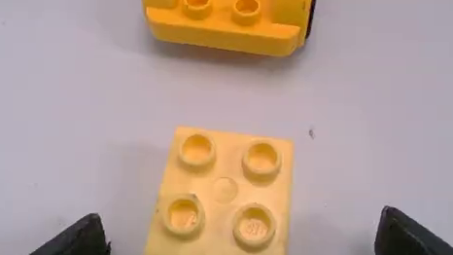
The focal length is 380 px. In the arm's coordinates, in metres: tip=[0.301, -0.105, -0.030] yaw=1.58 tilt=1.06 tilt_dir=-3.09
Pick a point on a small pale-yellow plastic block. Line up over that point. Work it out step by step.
Small pale-yellow plastic block: at (214, 245)
Where the gripper would land: (240, 231)
Error right in the picture ≈ -0.005 m
Error up in the picture ≈ -0.007 m
Picture right, in the arm's axes = (cos(yaw), sin(yaw)) = (cos(1.58), sin(1.58)) = (-0.009, 1.000)
Picture up, in the arm's axes = (-sin(yaw), cos(yaw)) = (-1.000, -0.009)
Move = error right * picture right + error up * picture up = -0.005 * (-0.009, 1.000) + (-0.007) * (-1.000, -0.009) = (0.007, -0.005) m
New position = tip + move = (0.301, -0.105) + (0.007, -0.005) = (0.308, -0.110) m
Distance to move = sqrt(0.007^2 + (-0.005)^2) = 0.009 m
Lined up already (within 0.02 m)? 0.009 < 0.02, so yes
